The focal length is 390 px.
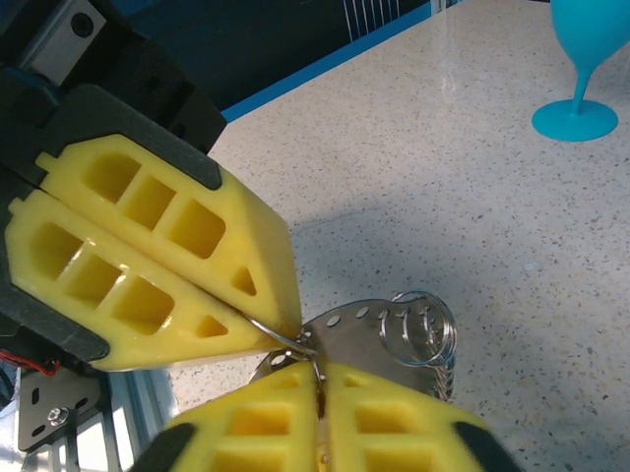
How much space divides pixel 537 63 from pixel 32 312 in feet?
1.896

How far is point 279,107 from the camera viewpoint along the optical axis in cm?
58.4

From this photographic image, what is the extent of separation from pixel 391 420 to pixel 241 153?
48.6 centimetres

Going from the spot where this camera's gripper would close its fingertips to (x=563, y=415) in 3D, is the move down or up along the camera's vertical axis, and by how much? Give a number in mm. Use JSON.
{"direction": "down", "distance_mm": 69}

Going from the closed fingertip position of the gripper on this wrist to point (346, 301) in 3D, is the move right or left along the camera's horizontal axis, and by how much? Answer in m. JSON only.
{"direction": "right", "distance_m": 0.023}

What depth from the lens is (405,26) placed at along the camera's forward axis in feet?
2.313

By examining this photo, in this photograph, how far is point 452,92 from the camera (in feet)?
1.597

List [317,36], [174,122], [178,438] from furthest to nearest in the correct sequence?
[317,36]
[174,122]
[178,438]

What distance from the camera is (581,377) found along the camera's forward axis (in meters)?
0.235

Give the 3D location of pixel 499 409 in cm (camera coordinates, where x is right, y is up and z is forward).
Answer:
(11.3, -10.4, 23.5)

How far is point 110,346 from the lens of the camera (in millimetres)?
80

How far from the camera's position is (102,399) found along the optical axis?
1.002 feet

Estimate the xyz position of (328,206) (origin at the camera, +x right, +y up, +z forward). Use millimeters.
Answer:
(12, 34, 401)

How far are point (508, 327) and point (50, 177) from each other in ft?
0.908

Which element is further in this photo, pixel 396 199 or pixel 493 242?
pixel 396 199

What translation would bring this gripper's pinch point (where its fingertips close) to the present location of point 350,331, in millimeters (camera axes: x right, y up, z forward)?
(8, 8, 17)

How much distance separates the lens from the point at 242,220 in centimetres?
8.3

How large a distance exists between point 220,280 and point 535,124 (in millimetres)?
428

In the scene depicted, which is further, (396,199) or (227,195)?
(396,199)

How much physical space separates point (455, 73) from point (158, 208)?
53.3 cm

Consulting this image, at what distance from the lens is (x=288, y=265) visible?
9.6 cm

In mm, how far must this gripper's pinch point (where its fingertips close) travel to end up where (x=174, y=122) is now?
96

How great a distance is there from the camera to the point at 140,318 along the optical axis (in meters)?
0.084

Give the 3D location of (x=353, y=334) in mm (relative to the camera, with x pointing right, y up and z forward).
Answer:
(11, -27, 109)

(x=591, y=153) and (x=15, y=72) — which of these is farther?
(x=591, y=153)

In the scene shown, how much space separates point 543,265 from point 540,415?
11.4 cm

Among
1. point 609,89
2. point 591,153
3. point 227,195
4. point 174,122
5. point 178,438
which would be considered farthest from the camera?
point 609,89
